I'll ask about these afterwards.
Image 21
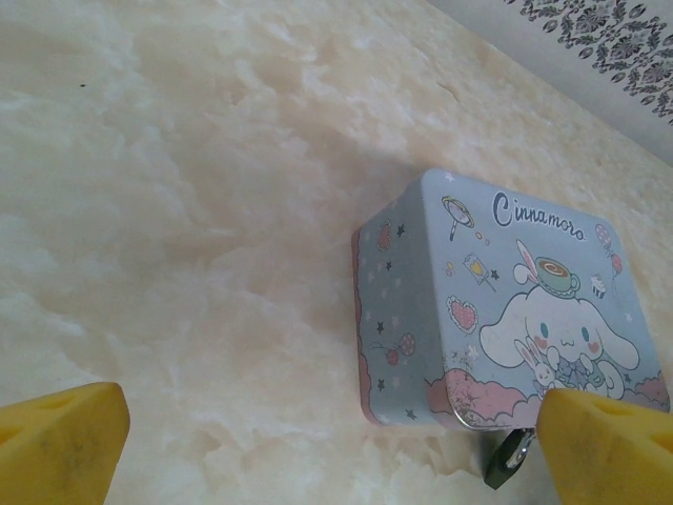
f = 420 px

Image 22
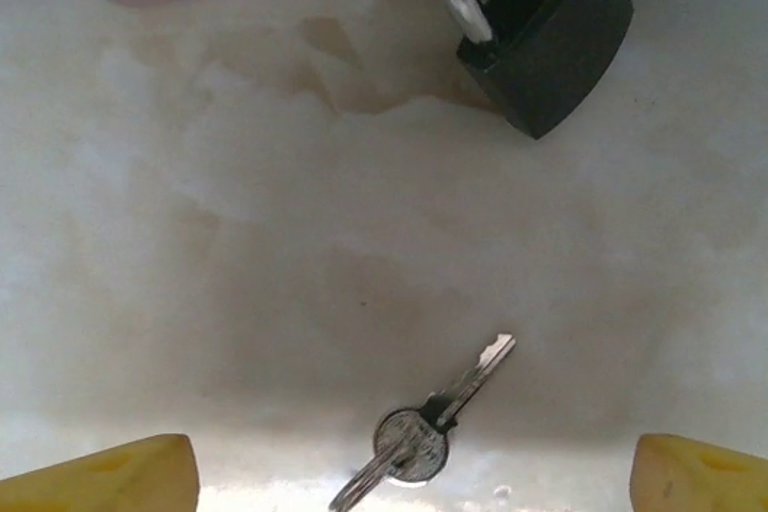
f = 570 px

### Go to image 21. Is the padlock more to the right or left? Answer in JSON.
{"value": "right"}

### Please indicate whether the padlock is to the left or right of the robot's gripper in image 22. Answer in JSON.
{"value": "right"}

